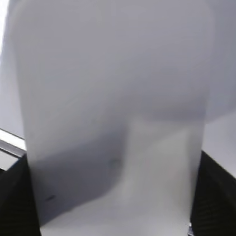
I want to know how far the point at (57, 78) is from the camera. A rough figure will do. Don't use digits.
=> eight centimetres
Tell me the distance from the viewpoint to the eraser @ (111, 104). A rough figure will do. Don't use digits.
=> nine centimetres
Is the distance from the camera to the point at (86, 65) greater than the distance to the point at (216, 118)? Write 1 for yes and 0 for no.
=> 0
Give me the direct distance from the point at (109, 200) to the point at (86, 65). A rough figure will do. Don't use digits.
=> five centimetres
